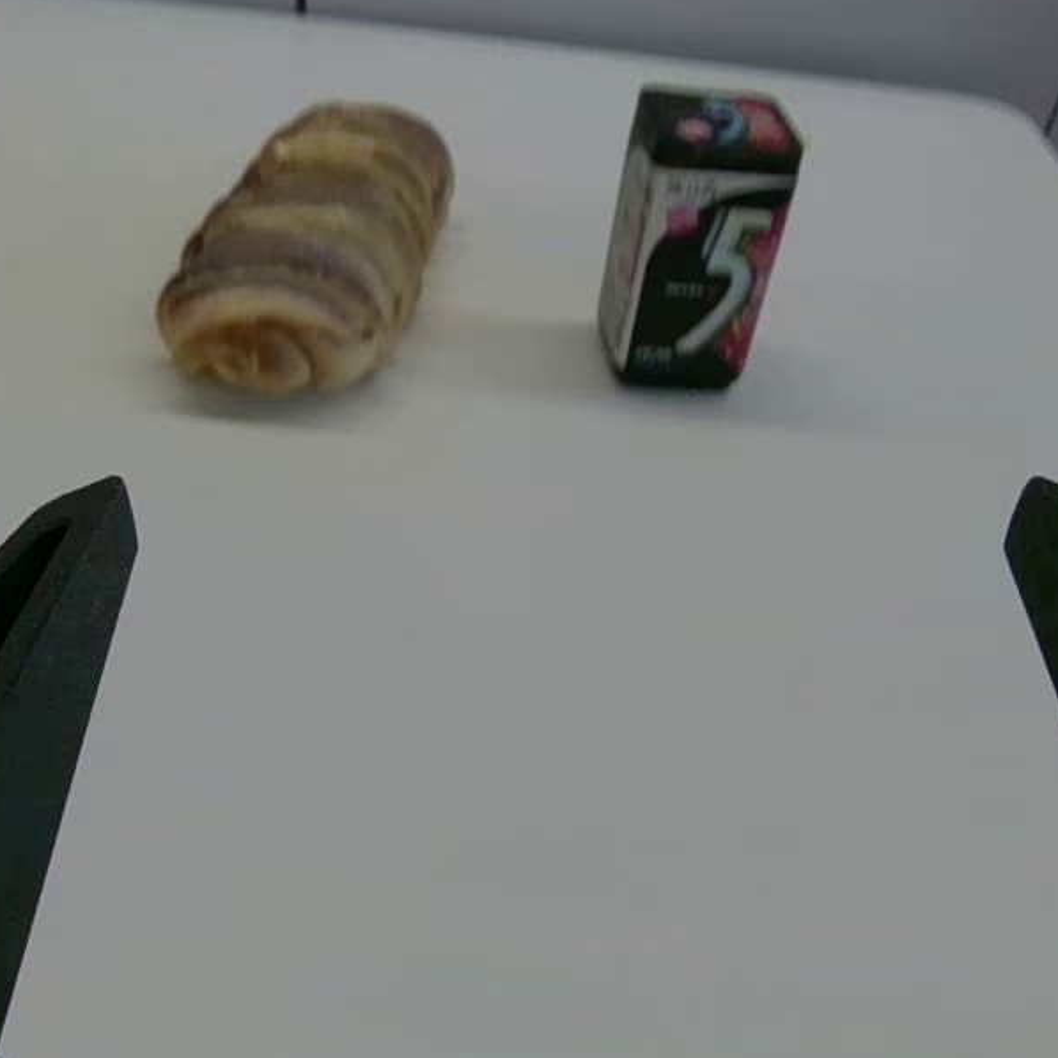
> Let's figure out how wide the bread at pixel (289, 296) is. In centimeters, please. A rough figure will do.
Somewhere near 7 cm.
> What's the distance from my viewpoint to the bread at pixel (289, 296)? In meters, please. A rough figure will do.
The depth is 0.31 m.
